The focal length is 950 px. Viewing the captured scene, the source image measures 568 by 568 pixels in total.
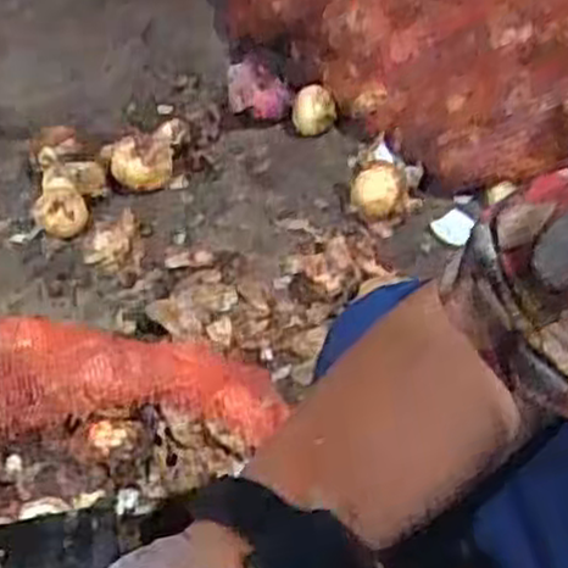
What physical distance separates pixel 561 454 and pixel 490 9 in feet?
2.946

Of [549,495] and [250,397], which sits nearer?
[549,495]

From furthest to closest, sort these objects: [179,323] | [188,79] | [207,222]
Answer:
[188,79] → [207,222] → [179,323]

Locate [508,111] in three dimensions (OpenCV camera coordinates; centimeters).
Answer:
(27.0, -20.7, 113.6)

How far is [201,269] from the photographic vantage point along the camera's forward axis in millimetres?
1141

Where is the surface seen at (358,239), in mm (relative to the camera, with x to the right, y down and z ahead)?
(89, -52, 1122)

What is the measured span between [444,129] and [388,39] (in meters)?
0.138

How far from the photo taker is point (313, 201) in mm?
1209

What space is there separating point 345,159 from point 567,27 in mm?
324

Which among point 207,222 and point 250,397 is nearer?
point 250,397

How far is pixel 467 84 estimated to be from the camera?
3.829ft

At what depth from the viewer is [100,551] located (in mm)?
611

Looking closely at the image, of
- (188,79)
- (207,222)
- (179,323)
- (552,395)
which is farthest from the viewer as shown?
(188,79)

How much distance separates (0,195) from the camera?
1.319m

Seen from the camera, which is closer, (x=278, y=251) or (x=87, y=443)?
(x=87, y=443)

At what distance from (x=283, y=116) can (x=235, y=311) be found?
0.331 meters

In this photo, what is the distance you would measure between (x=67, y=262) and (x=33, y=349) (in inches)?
11.64

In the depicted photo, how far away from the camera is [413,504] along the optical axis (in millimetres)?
375

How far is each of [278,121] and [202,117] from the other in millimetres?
116

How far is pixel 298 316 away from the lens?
107.1cm

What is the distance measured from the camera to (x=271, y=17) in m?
1.338

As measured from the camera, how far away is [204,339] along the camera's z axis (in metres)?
1.076

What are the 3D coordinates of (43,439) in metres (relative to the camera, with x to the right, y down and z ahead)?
(-0.218, 0.142, 0.873)
